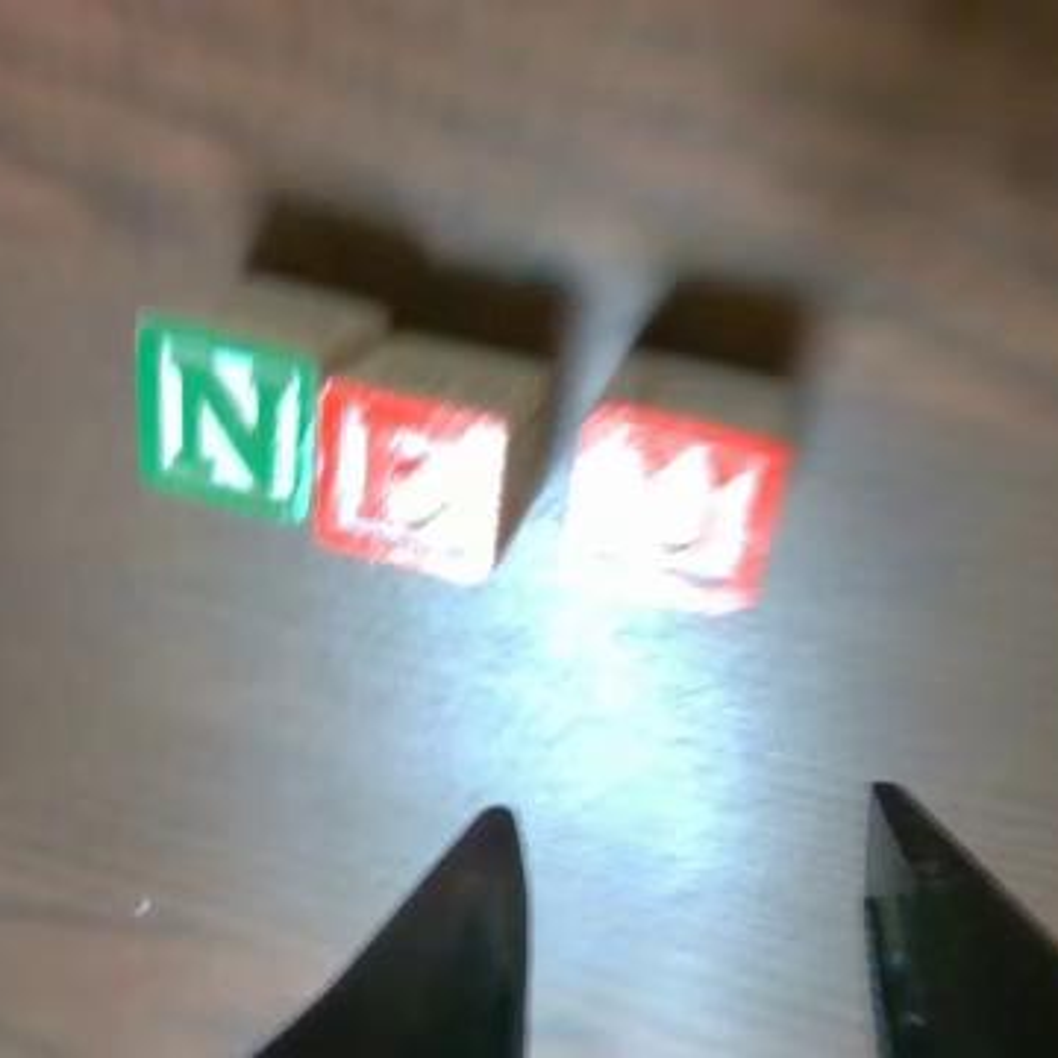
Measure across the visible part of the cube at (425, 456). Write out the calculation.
Physical span ≈ 3.9 cm
Edge pixels: (404, 565), (448, 343)
Apparent span = √((448 − 404)² + (565 − 343)²) = 226 px
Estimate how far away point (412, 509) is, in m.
0.152
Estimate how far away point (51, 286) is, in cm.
17.6
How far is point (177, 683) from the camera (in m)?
0.213
